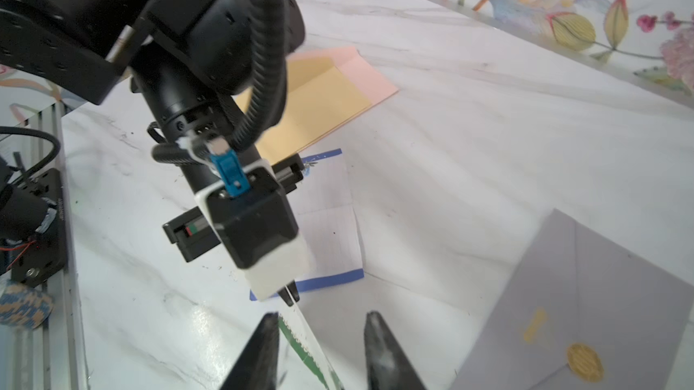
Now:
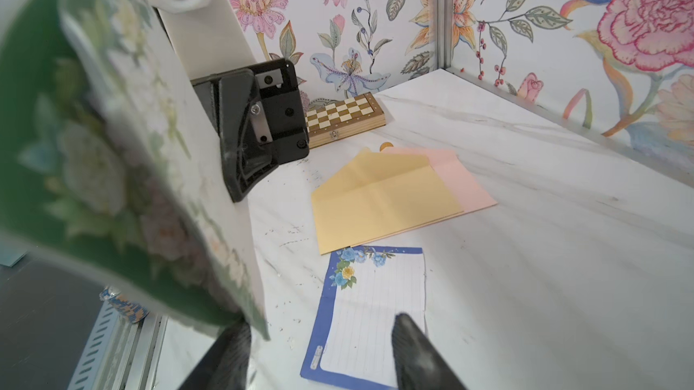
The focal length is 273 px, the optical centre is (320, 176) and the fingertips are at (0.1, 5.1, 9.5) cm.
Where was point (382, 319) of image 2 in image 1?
[316, 219]
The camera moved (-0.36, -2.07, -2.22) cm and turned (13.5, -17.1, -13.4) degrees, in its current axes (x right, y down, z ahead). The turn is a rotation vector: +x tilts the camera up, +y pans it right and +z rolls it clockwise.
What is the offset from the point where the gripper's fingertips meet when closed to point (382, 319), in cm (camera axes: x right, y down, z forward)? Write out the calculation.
In image 1: (316, 219)
Lens distortion: small, but non-square pixels can throw off triangulation
Depth by eye ≈ 31.9 cm
Right of the camera ≈ 7.3 cm
Down from the camera ≈ 15.7 cm
Offset = (right, down, depth) - fingertips = (7.3, 15.7, 31.9) - (0.1, 5.1, 9.5) = (7.2, 10.6, 22.4) cm
Is that point where the fingertips would close? no
